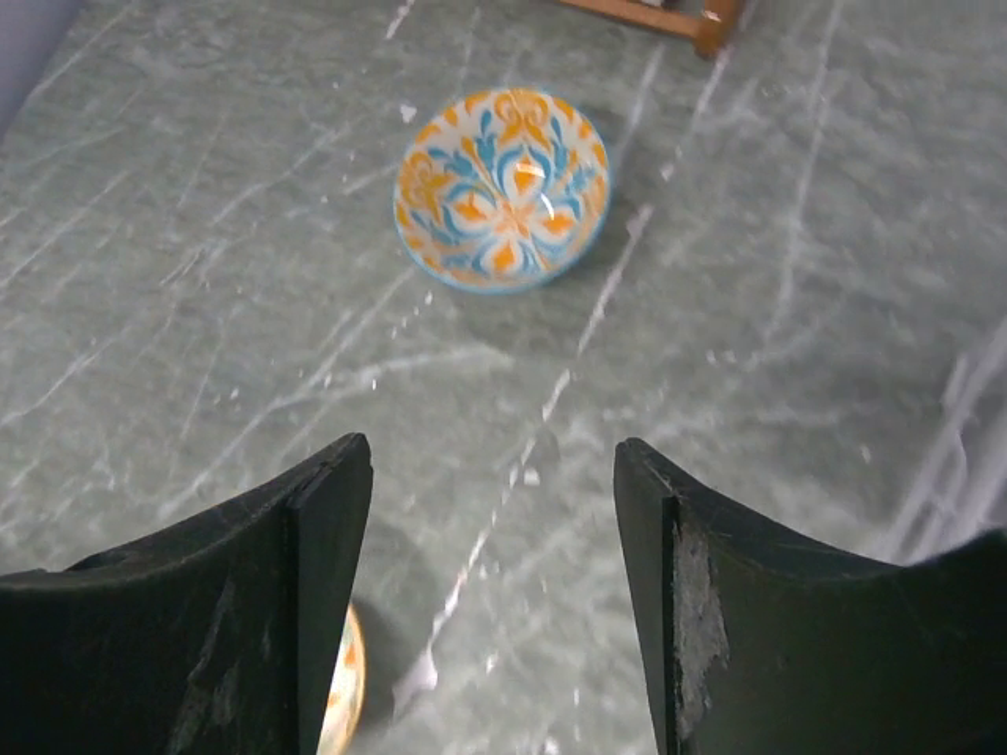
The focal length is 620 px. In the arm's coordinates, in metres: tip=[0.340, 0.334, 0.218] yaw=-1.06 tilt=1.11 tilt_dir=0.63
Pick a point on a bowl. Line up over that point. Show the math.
Bowl: pixel (505, 181)
Spot straight below the gripper: (593, 482)
Offset right in the picture ≈ -0.049 m
Offset up in the picture ≈ 0.182 m
Picture right, in the arm's axes = (cos(yaw), sin(yaw)) = (cos(-1.06), sin(-1.06)) = (0.489, -0.872)
Picture up, in the arm's axes = (-sin(yaw), cos(yaw)) = (0.872, 0.489)
Move = offset right × picture right + offset up × picture up = -0.049 × (0.489, -0.872) + 0.182 × (0.872, 0.489) = (0.135, 0.132) m
Goal = tip + move = (0.340, 0.334) + (0.135, 0.132) = (0.475, 0.466) m
Distance to move = √(0.135² + 0.132²) = 0.189 m
Lined up before the move (within 0.02 m)? 0.189 ≥ 0.02, so no
